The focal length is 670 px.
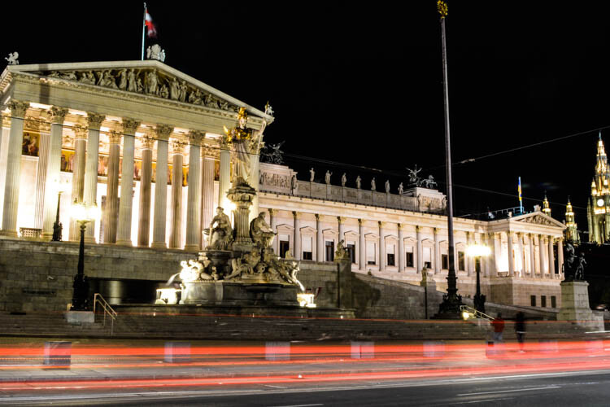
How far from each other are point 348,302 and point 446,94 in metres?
22.4

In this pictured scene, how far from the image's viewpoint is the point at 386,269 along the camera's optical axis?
78812 millimetres

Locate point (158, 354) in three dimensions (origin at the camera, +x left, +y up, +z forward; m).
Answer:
(4.35, -4.47, 19.70)

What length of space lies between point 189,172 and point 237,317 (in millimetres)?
27046

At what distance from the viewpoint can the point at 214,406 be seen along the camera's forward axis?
10.6 metres

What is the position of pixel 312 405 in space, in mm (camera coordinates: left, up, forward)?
(-124, -3254, 10711)

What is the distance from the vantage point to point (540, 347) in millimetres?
26266

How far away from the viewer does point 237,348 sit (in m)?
21.5

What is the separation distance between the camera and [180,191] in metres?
53.8

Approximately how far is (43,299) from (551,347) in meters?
29.4

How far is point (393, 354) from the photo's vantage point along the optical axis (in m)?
21.8

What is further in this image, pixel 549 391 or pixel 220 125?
pixel 220 125

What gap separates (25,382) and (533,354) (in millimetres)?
17128

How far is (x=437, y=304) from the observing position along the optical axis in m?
52.3

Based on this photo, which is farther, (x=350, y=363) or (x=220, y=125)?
(x=220, y=125)

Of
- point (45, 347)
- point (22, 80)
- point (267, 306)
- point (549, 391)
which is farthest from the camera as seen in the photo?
point (22, 80)

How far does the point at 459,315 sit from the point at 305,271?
1830cm

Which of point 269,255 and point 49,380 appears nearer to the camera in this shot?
point 49,380

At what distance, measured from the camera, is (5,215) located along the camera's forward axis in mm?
44719

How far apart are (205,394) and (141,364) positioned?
4943mm

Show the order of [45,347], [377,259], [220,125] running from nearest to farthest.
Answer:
[45,347]
[220,125]
[377,259]

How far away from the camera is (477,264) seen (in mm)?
37781

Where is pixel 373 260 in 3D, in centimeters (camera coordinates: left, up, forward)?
(-813, -669, 7875)
